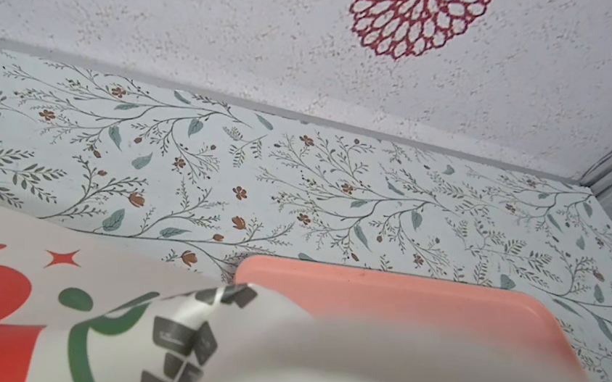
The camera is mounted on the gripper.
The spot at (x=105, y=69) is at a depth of 55.5 centimeters.
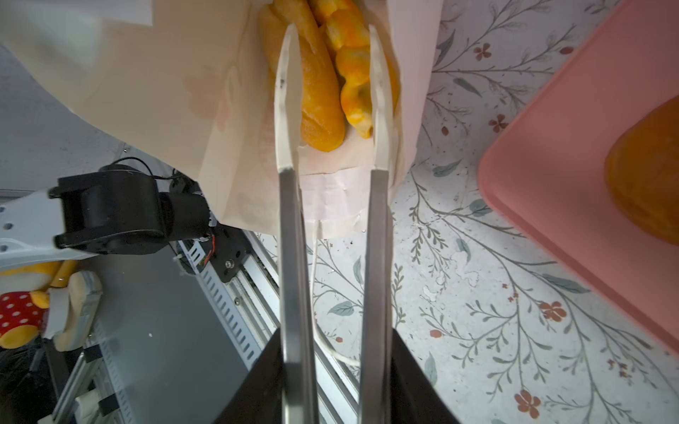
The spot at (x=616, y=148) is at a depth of 15.8 centimeters.
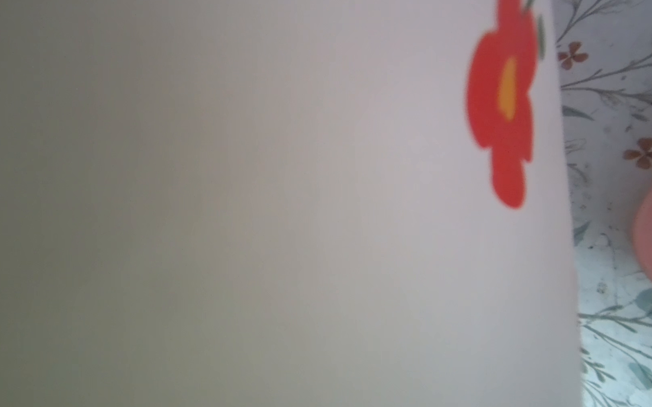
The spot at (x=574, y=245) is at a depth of 15.1 centimeters.
